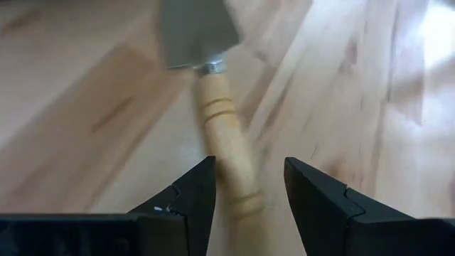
Is the wooden tool handle near column 226, row 142 more than 0.03 m in width? Answer yes or no. No
Of the wooden-handled trowel and the wooden tool handle near column 226, row 142, which has the smaller depth? The wooden tool handle
Before I go further, how long is the wooden tool handle near column 226, row 142? In m, please. Roughly 0.082 m
From the wooden tool handle near column 226, row 142, how far is the wooden-handled trowel near column 200, row 35? In m, please. Roughly 0.077 m
